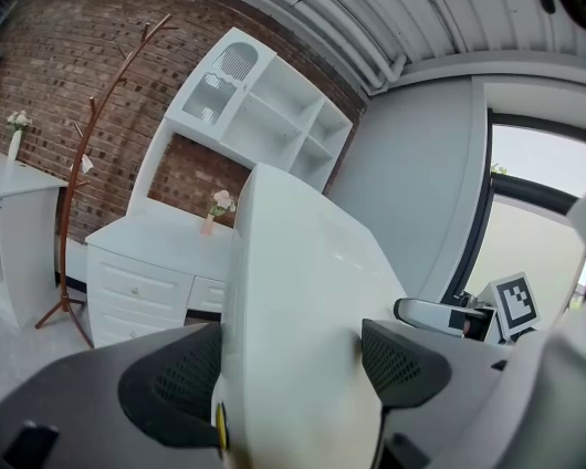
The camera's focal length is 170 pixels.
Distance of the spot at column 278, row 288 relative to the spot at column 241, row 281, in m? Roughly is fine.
0.02 m
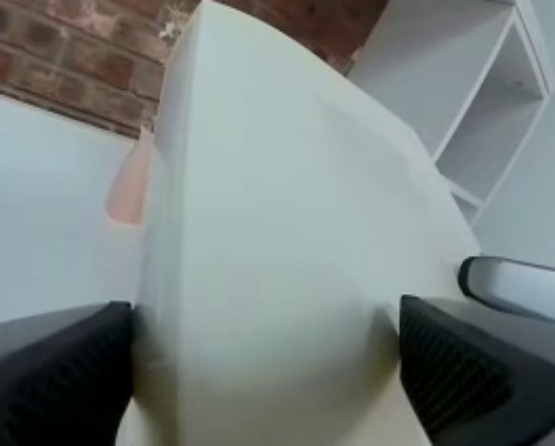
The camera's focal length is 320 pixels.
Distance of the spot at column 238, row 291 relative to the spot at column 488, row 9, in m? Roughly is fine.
0.48 m
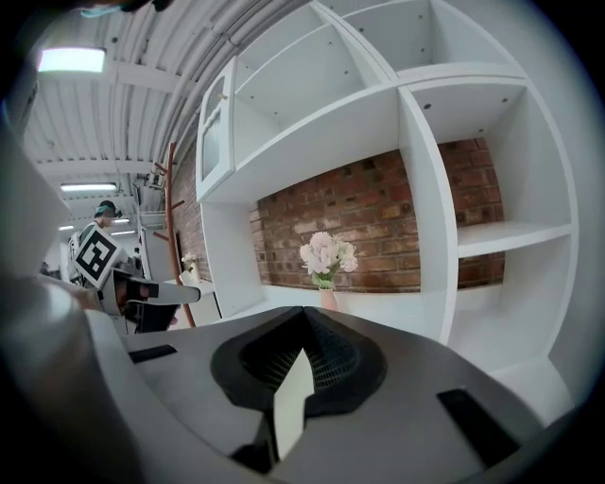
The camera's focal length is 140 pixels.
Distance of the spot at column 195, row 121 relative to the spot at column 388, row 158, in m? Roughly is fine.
2.05 m
